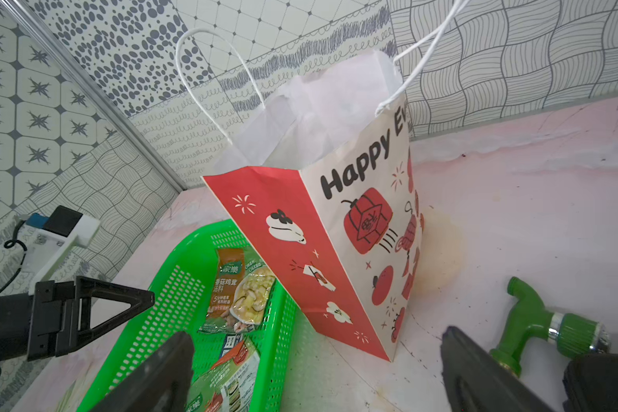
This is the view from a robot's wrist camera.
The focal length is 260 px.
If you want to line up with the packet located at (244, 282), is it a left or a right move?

left

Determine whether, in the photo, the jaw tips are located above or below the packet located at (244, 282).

below

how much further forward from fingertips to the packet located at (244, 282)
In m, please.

0.286

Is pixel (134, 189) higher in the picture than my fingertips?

yes

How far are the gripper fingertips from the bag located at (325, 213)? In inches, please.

3.8

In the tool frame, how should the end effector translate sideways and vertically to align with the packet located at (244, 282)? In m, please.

0.124 left / 0.254 down

